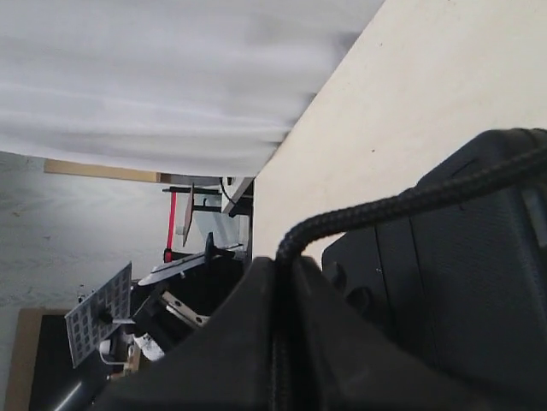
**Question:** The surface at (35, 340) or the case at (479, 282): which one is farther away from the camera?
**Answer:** Farther: the surface at (35, 340)

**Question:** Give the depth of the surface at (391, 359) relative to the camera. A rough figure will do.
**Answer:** 7 centimetres.

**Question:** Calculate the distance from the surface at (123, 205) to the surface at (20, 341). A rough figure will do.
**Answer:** Somewhere around 167 centimetres.

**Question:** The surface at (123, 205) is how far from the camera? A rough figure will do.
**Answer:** I'd say 468 centimetres.

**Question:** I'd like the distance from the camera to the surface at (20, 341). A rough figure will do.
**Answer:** It's about 430 centimetres away.

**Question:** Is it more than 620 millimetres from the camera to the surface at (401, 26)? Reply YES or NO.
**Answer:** NO

